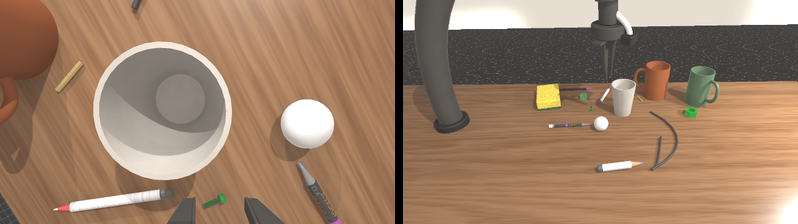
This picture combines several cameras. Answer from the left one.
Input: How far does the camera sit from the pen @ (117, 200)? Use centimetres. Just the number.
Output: 23.1
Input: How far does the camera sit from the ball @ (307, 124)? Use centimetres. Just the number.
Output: 18.7
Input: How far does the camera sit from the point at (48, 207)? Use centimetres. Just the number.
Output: 24.3
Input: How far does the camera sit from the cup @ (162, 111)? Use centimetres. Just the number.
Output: 22.4
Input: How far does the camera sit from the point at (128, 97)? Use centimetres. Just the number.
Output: 16.3
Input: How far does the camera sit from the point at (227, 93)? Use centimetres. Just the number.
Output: 12.6
